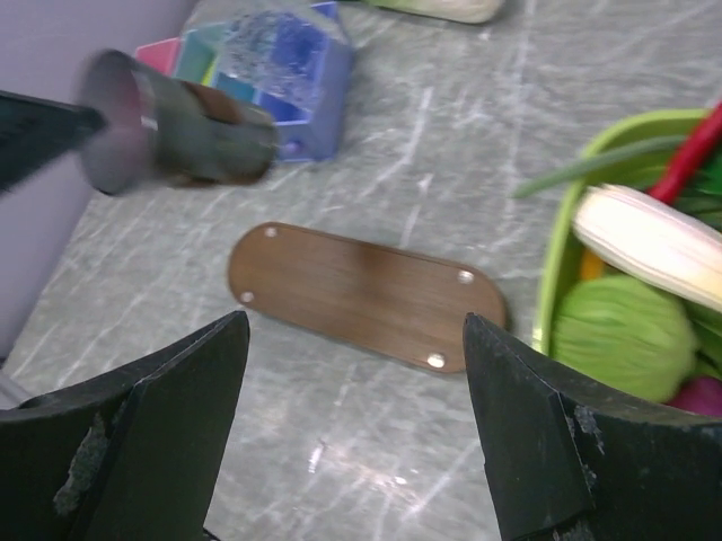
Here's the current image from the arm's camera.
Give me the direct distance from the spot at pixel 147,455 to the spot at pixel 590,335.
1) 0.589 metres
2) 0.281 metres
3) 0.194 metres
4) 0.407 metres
2)

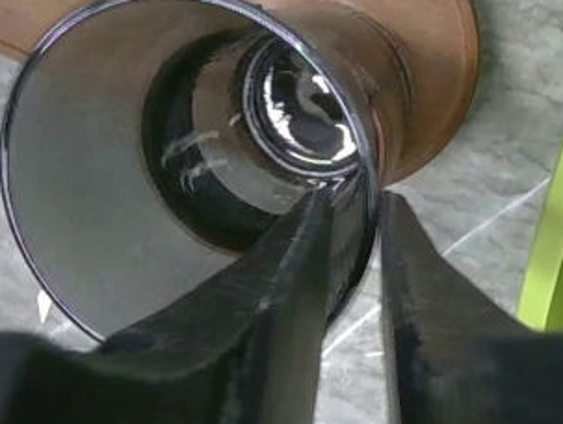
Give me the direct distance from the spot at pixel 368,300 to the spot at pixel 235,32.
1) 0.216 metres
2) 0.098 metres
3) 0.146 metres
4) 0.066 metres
3)

